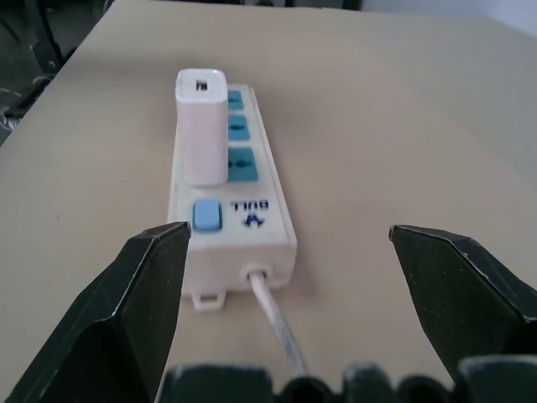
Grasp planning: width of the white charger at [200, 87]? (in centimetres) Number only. 2.3
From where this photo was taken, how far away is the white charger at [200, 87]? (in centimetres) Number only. 15.3
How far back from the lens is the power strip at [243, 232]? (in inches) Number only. 6.0
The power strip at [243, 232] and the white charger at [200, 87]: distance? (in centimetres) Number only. 7.0
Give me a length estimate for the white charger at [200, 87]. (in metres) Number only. 0.059
